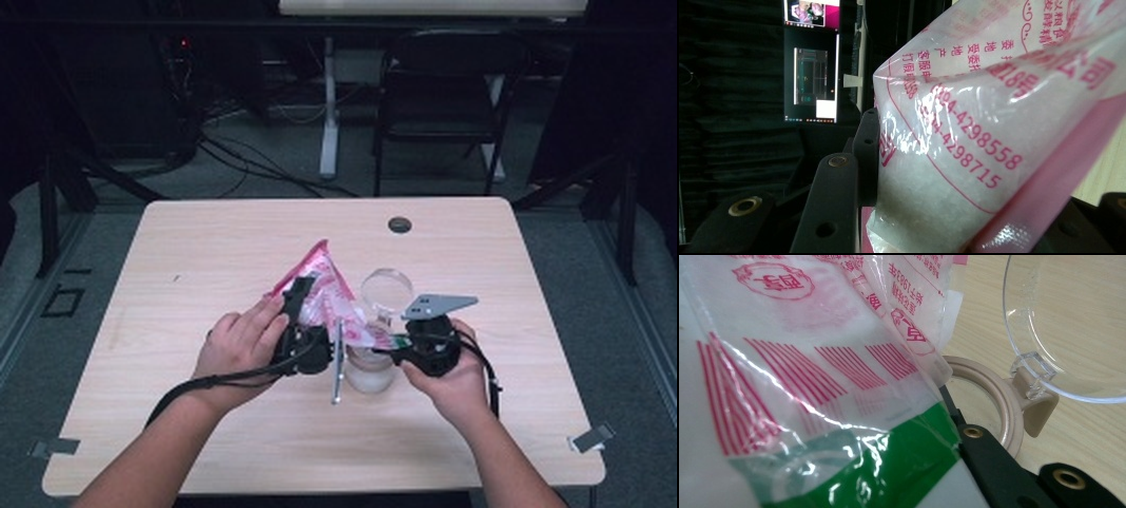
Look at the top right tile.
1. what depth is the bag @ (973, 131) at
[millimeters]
63 mm
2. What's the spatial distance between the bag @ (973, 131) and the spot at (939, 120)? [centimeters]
1.0 cm
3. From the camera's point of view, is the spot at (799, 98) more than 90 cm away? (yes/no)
yes
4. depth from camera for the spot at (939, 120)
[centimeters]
6.7 cm
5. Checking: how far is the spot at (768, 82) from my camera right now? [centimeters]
236.3 cm
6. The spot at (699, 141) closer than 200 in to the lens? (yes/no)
yes
